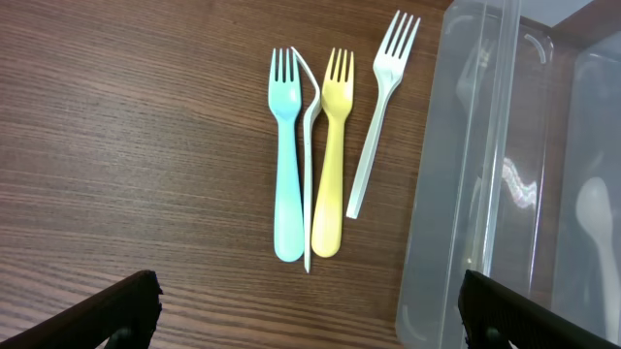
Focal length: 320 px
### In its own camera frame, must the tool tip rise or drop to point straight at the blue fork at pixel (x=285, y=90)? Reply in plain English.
In the gripper's camera frame, the direction toward the blue fork at pixel (x=285, y=90) is up.

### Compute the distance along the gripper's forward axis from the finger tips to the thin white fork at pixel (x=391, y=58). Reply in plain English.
Measured along the approach axis, the fingertips are short of the thin white fork at pixel (x=391, y=58) by 206 millimeters.

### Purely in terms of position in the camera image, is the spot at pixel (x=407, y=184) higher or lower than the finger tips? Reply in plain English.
The spot at pixel (x=407, y=184) is higher in the camera image.

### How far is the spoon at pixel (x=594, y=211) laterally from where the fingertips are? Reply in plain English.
The left-right offset of the spoon at pixel (x=594, y=211) with respect to the end effector is 254 millimeters to the right.

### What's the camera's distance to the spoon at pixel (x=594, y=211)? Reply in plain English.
The photo places the spoon at pixel (x=594, y=211) at a depth of 279 millimeters.

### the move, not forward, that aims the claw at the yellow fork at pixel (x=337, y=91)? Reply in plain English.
The planar move that aligns the end effector with the yellow fork at pixel (x=337, y=91) is 21 millimeters to the right and 22 millimeters up.

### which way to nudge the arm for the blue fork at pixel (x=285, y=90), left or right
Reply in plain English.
In this image, the blue fork at pixel (x=285, y=90) sits on the gripper's left.

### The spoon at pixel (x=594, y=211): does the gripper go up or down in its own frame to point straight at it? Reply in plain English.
For pointing at the spoon at pixel (x=594, y=211), the required vertical shift in the gripper frame is down.

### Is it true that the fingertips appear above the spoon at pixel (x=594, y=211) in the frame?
No.

